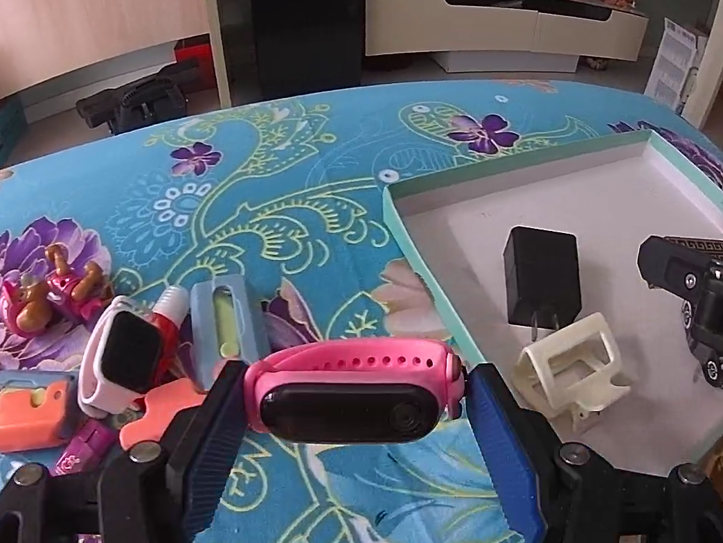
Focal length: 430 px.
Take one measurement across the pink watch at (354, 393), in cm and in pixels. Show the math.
True size ≈ 2.8 cm
Edge pixels: (353, 340), (355, 443)
Apparent size = √((355 − 353)² + (443 − 340)²) = 103 px
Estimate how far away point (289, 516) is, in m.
0.161
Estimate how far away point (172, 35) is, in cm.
114.8
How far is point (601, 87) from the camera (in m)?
0.444
